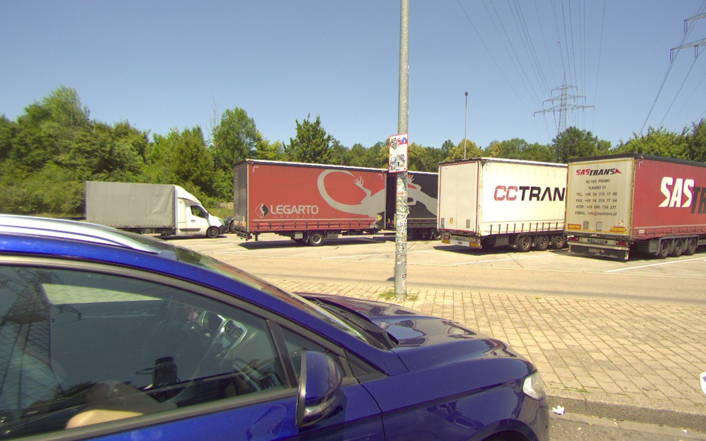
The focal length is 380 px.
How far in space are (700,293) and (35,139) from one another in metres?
56.0

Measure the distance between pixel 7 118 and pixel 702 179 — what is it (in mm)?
58665

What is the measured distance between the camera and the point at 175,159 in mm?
36666

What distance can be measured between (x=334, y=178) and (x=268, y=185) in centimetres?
355

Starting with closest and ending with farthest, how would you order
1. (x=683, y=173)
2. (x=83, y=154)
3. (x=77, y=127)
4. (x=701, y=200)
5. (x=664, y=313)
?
(x=664, y=313) < (x=683, y=173) < (x=701, y=200) < (x=83, y=154) < (x=77, y=127)

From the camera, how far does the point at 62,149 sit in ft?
133

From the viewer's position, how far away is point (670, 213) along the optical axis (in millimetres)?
16160

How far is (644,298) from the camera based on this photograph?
7.28m

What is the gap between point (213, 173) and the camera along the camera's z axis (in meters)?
38.7

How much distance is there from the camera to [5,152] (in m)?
38.3

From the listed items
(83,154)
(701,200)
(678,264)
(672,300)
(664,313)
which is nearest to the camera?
(664,313)

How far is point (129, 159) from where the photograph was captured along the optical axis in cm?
3985

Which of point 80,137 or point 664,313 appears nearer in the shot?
point 664,313

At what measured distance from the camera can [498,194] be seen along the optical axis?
16556 mm

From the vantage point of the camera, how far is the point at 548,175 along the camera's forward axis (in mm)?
18184

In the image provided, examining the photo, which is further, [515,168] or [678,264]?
[515,168]

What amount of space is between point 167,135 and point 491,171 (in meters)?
39.6

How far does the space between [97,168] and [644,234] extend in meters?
42.0

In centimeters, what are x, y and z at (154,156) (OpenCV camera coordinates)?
(-2421, -747, 4599)

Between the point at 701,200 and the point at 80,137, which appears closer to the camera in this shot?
the point at 701,200

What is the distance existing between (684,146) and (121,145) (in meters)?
55.9

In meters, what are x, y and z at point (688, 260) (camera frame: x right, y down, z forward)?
(12.54, 1.46, 14.17)

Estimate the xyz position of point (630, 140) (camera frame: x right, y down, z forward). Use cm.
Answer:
(2799, -771, 3827)
